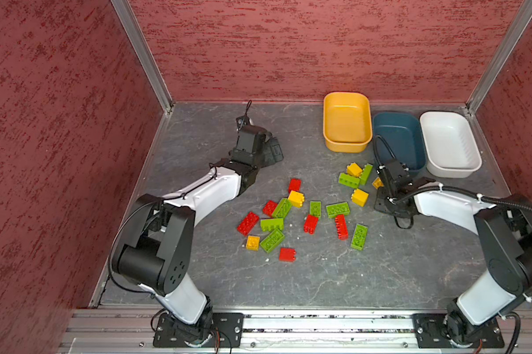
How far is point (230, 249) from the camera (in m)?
0.88
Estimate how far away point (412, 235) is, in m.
0.91
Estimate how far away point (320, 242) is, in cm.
89.6
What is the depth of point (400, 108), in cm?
124.2
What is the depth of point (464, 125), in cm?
111.1
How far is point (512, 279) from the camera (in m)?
0.48
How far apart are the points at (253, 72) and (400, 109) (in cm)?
57.7
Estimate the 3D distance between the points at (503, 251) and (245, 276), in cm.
61.2
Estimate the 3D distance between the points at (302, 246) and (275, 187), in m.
0.20
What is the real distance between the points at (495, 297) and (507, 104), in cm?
74.0
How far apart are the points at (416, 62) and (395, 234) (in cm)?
59.4
